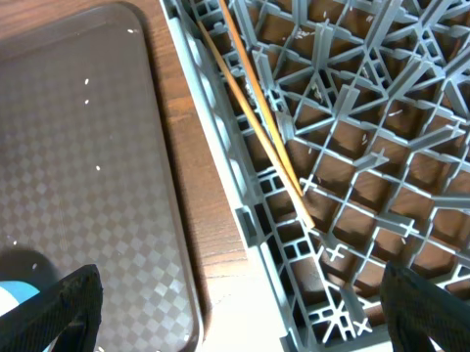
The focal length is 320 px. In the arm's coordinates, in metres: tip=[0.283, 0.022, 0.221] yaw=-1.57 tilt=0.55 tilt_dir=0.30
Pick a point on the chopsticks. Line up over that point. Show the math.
Chopsticks: pixel (269, 116)
Going straight down, the gripper lands at: (285, 232)
Offset right in the picture ≈ -0.013 m
Offset up in the picture ≈ 0.112 m
Picture right, in the arm's axes = (cos(yaw), sin(yaw)) = (cos(-1.57), sin(-1.57)) = (0.001, -1.000)
Picture up, in the arm's axes = (-sin(yaw), cos(yaw)) = (1.000, 0.001)
Move = offset right × picture right + offset up × picture up = -0.013 × (0.001, -1.000) + 0.112 × (1.000, 0.001) = (0.112, 0.013) m
New position = tip + move = (0.283, 0.022) + (0.112, 0.013) = (0.395, 0.035) m
Distance to move = √(0.112² + 0.013²) = 0.113 m
Lined up before moving (within 0.02 m)? 0.113 ≥ 0.02, so no
